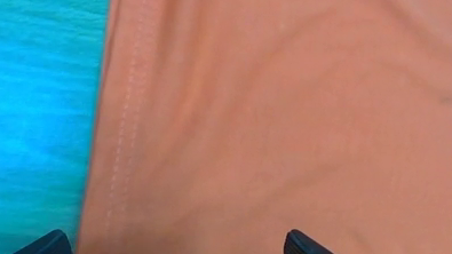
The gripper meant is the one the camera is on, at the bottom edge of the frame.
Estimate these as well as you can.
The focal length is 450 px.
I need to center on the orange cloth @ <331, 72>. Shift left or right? Right
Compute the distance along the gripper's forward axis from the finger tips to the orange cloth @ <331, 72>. 108 millimeters
